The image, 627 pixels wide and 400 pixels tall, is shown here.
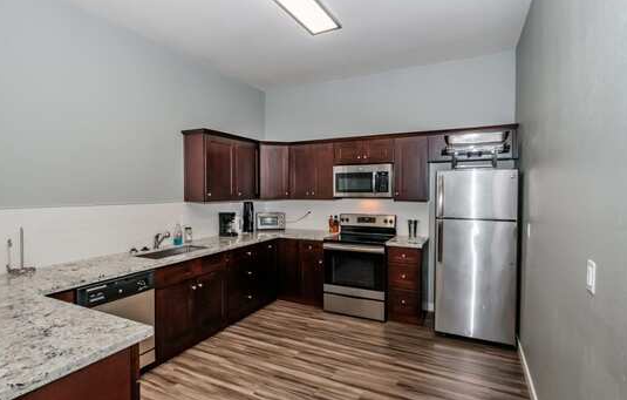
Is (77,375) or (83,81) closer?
(77,375)

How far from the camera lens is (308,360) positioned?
10.1ft

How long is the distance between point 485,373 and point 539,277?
103 cm

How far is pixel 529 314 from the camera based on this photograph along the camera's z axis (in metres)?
2.81

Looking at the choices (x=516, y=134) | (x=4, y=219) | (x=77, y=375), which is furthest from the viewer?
(x=516, y=134)

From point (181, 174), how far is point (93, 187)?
1.01 meters

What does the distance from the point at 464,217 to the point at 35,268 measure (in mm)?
3699

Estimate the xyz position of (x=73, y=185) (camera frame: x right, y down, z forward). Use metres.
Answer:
(-2.03, -0.12, 2.82)

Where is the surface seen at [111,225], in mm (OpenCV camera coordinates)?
(-1875, 237, 3118)

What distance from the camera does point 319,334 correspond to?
3600 millimetres

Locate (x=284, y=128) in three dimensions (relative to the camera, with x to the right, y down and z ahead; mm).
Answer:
(-467, -1117, 5309)

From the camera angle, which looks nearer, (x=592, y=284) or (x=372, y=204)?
(x=592, y=284)

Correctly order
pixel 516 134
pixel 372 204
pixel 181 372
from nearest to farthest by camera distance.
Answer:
pixel 181 372
pixel 516 134
pixel 372 204

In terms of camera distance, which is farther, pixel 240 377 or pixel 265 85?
pixel 265 85

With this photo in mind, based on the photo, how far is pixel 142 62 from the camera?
338 cm

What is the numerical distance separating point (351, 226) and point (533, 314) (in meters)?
2.37

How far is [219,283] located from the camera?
11.9 ft

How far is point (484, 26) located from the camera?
332 centimetres

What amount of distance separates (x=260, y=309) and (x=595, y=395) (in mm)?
3515

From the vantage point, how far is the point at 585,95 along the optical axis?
151 cm

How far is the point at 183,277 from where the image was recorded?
315cm

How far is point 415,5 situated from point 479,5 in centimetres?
55

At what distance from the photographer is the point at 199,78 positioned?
162 inches
